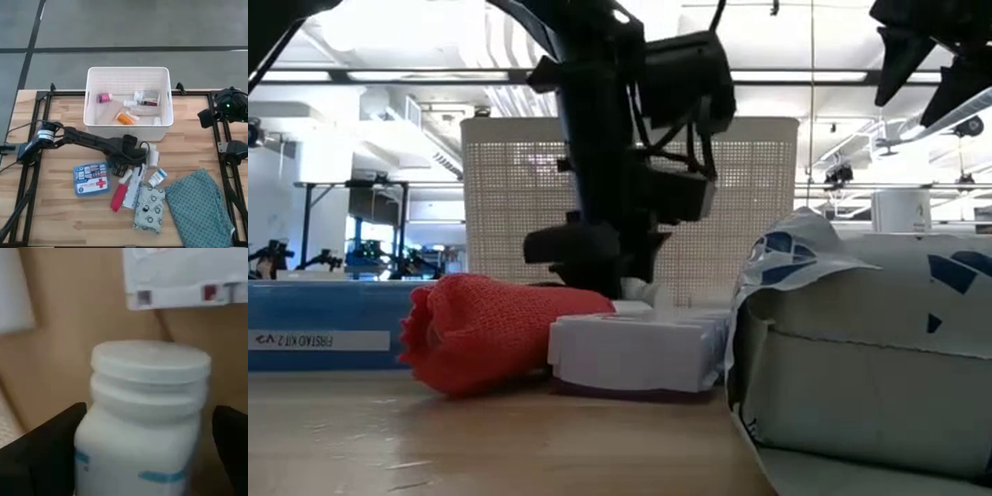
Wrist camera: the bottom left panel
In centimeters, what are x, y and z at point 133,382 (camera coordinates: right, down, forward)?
(0.3, 0.3, 7.1)

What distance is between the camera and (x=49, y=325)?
4.58 inches

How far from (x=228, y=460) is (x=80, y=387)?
7.1 centimetres

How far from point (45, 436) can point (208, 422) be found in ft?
0.223

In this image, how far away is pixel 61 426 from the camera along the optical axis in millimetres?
81

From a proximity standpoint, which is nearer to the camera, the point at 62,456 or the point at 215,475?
the point at 62,456

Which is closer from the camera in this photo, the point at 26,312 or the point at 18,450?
the point at 18,450

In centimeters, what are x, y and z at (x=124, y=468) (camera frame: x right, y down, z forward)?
(0.0, 2.8, 7.2)

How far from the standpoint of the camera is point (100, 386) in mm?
77

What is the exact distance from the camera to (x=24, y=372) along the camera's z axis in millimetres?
129

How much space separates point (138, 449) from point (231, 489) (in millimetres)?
70

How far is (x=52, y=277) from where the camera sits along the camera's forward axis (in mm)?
109

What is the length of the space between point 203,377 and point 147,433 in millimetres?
23

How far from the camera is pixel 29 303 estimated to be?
0.355 ft

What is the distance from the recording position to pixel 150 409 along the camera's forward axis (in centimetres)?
7.0

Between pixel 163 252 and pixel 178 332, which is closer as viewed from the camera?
pixel 163 252

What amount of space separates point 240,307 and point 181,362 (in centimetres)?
3.8

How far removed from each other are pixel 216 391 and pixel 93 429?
0.055 meters

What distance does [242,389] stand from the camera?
0.325 feet

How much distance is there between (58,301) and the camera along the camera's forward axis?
111 mm

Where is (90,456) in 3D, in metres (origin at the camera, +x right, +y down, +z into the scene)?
(-0.010, 0.025, 0.076)
